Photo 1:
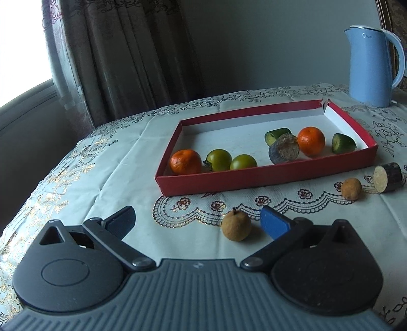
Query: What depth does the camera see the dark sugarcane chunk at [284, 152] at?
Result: Depth: 22 cm.
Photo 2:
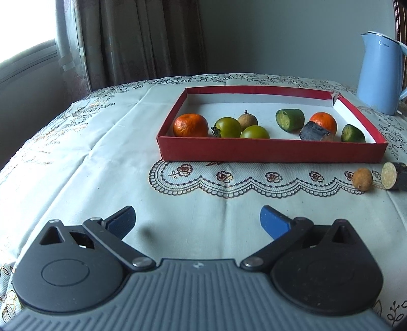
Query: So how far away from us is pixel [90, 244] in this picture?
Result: Roughly 8 cm from the viewpoint.
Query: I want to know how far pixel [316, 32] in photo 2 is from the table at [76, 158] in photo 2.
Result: I'd say 122 cm.
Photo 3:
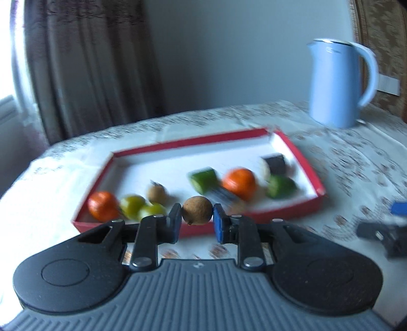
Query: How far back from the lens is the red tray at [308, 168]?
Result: Its depth is about 22 cm.
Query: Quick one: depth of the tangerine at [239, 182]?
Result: Looks like 23 cm.
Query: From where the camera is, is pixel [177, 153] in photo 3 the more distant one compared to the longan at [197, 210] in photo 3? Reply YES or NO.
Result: YES
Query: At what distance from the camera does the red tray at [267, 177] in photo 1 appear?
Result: Roughly 21 cm.
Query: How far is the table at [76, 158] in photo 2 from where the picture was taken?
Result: Close to 25 cm.
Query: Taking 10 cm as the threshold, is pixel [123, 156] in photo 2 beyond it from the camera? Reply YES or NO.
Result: YES
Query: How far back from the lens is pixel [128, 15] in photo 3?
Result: Roughly 88 cm.
